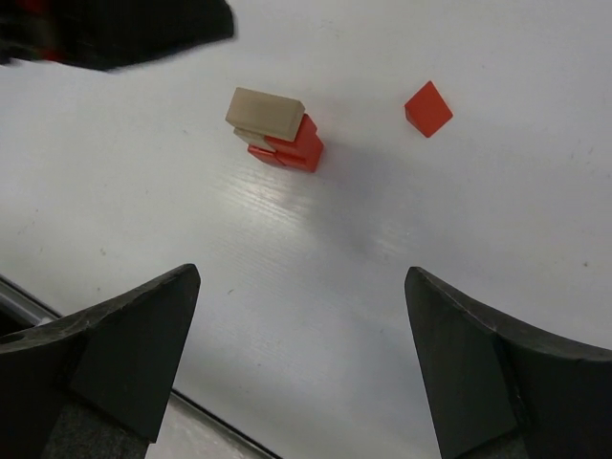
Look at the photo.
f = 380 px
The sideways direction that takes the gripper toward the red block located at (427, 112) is right.
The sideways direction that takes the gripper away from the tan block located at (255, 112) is right.
